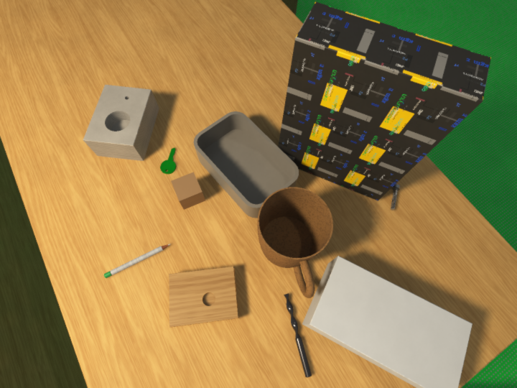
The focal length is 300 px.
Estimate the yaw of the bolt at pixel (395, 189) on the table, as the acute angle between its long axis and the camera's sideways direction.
~72°
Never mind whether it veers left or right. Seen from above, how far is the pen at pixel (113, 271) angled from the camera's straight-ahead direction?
~58°
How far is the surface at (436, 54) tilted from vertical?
~90°
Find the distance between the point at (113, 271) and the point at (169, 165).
~18 cm
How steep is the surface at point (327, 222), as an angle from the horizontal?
~89°
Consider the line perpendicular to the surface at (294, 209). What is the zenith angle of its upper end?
~85°
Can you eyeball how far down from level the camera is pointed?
~67°
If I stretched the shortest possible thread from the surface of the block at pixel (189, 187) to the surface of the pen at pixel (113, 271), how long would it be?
~6 cm
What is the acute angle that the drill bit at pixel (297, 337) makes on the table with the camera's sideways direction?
~76°
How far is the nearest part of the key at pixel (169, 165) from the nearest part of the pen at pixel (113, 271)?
~11 cm
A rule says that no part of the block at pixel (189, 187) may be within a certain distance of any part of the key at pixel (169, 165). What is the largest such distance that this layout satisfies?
~3 cm
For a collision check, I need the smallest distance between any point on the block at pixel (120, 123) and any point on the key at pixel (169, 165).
~3 cm
